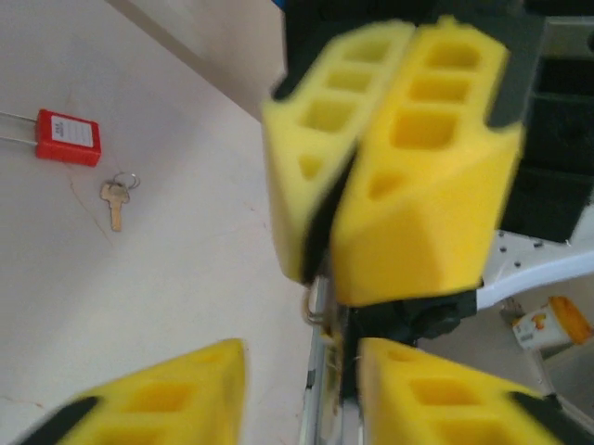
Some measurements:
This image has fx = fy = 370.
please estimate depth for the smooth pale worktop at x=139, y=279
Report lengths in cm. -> Around 29.8 cm.
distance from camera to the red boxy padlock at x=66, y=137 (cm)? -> Around 30.2 cm.
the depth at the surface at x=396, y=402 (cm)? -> Around 6.3 cm.
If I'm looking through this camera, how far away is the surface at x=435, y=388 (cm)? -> Around 7.1 cm.
